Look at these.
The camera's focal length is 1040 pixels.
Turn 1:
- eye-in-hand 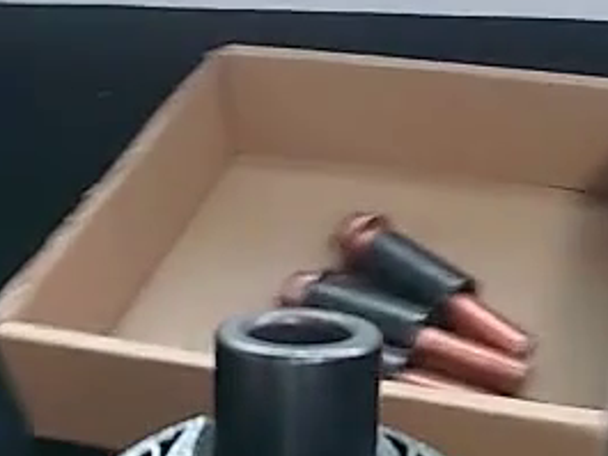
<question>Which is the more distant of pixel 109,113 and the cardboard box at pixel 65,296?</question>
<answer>Pixel 109,113</answer>
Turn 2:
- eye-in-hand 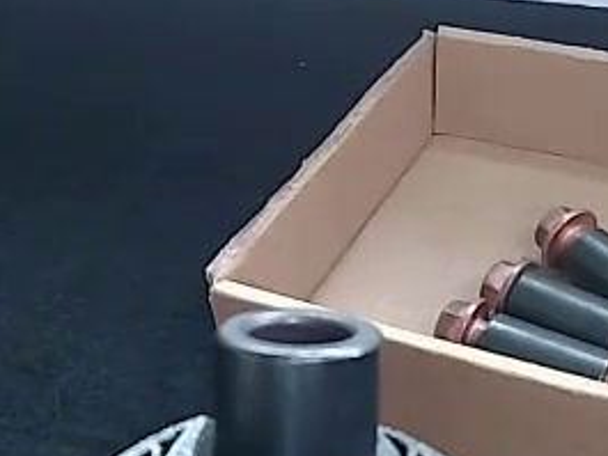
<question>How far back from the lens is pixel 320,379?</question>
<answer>Around 11.1 centimetres</answer>
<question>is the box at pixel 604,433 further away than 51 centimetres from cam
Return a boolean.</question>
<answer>False</answer>
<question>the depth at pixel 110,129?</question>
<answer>Around 45.0 centimetres</answer>
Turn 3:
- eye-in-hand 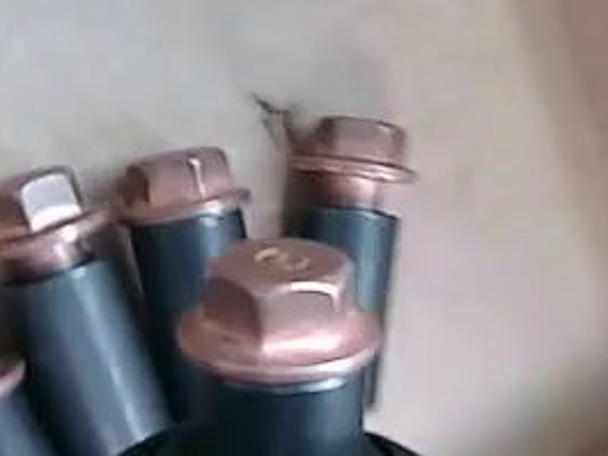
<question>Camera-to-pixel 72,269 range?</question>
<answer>Around 16.9 centimetres</answer>
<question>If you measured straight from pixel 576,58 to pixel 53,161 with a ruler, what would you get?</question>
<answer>Around 11.4 centimetres</answer>
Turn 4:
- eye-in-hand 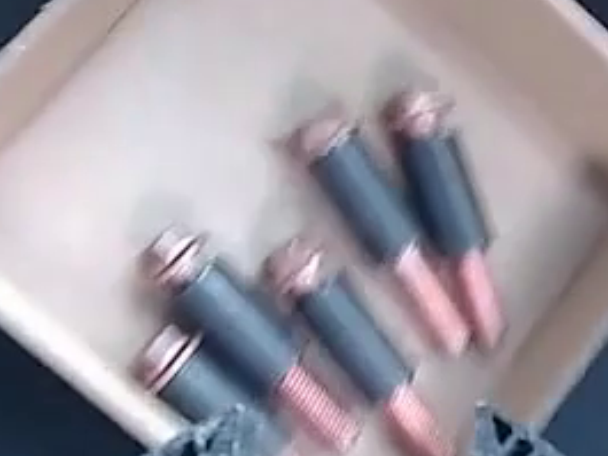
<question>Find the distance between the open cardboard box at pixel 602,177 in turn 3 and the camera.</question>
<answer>Around 23.4 centimetres</answer>
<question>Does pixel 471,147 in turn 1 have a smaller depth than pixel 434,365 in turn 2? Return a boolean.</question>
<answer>False</answer>
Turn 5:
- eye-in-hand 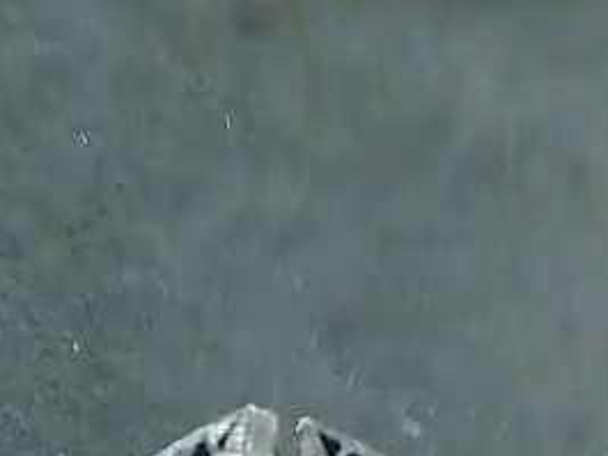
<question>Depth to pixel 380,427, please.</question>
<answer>Around 19.6 centimetres</answer>
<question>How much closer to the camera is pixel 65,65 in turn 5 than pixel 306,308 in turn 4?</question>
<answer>7.5 centimetres</answer>
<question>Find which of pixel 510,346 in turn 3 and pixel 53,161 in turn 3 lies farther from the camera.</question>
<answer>Pixel 510,346 in turn 3</answer>
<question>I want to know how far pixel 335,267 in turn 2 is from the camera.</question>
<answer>Around 35.5 centimetres</answer>
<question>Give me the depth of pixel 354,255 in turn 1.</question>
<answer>Around 33.8 centimetres</answer>
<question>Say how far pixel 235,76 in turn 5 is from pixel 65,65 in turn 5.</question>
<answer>Around 3.6 centimetres</answer>
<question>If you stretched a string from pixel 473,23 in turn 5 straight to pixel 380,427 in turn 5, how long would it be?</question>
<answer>Around 9.1 centimetres</answer>
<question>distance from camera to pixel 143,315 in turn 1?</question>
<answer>Around 33.7 centimetres</answer>
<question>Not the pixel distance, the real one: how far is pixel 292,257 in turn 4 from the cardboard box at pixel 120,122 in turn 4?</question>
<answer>Around 6.5 centimetres</answer>
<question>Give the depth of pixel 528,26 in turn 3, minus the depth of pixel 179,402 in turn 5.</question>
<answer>3.0 centimetres</answer>
